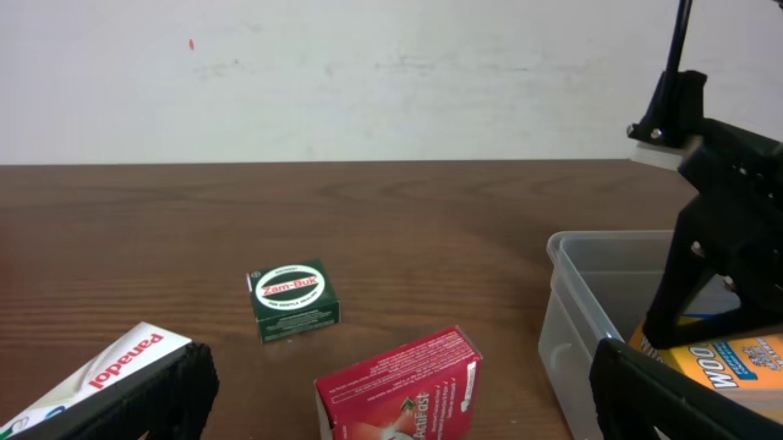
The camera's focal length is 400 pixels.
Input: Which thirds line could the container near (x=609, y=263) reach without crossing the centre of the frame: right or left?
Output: Right.
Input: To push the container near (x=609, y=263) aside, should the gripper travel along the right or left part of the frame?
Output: Right.
